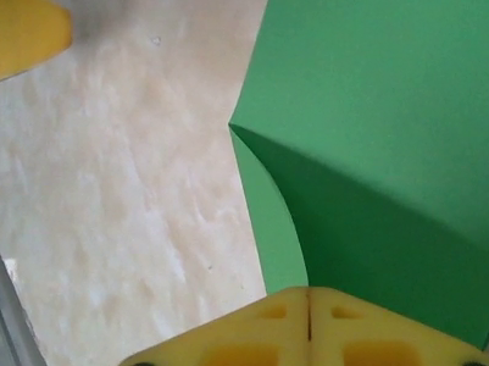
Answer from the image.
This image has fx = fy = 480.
The green paper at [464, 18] is on the left or the right of the end effector?
Answer:
Right.
How far forward, along the gripper's axis, is the green paper from the tips of the jaws?
Answer:
41 mm.
Do the fingers need to come up or go down in the wrist cam's view to aim at the green paper?
Answer:
Up.
